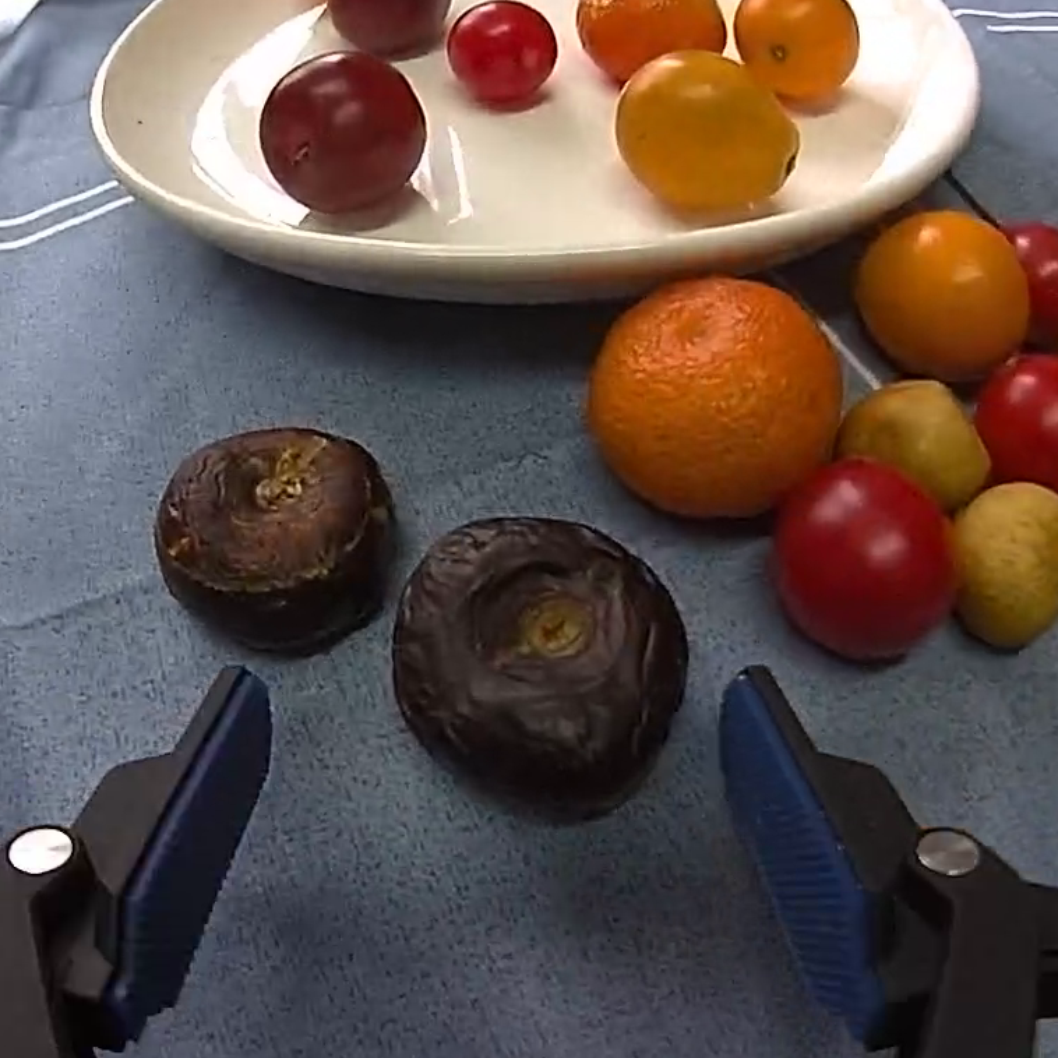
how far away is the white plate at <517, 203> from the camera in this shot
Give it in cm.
20.1 cm.
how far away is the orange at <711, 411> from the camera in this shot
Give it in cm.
13.0 cm.
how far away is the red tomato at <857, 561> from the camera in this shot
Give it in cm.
11.6 cm.
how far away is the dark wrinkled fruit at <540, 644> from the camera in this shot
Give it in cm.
11.7 cm.
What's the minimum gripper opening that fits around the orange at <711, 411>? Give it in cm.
4.2 cm
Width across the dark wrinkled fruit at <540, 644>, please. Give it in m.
The dark wrinkled fruit at <540, 644>: about 0.042 m.
